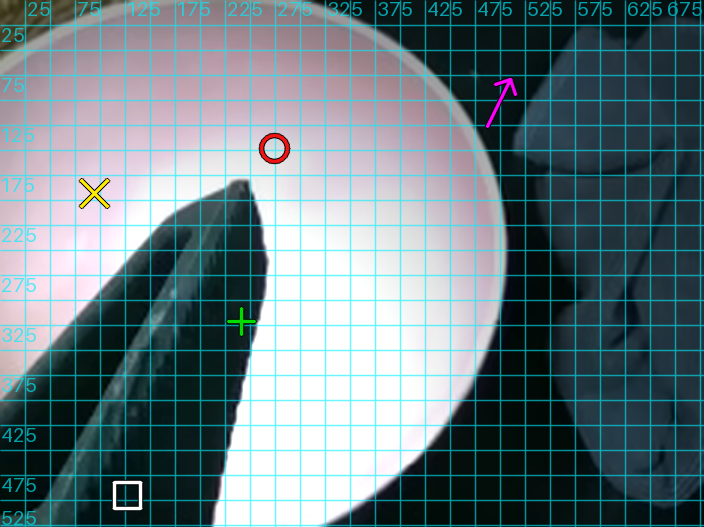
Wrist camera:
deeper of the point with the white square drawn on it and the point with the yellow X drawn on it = The point with the yellow X drawn on it
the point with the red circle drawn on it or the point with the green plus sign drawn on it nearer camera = The point with the green plus sign drawn on it
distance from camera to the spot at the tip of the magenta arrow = 33.1cm
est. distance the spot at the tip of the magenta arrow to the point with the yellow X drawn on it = 13.9cm
